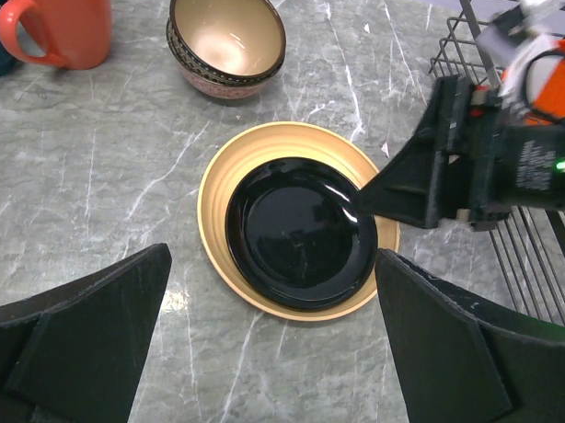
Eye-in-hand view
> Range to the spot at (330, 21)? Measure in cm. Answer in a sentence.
The spot at (330, 21) sits 49 cm from the camera.
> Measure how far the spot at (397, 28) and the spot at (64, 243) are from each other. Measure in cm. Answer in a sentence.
The 3D distance between the spot at (397, 28) and the spot at (64, 243) comes to 51 cm.
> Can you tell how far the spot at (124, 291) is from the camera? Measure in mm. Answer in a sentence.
From where the picture was taken, the spot at (124, 291) is about 110 mm away.
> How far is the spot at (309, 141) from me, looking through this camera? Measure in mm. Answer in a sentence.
From where the picture was taken, the spot at (309, 141) is about 381 mm away.
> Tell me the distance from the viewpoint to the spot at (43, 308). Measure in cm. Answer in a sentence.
Along the camera's viewing axis, the spot at (43, 308) is 8 cm out.
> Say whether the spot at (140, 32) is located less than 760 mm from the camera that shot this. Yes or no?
Yes.
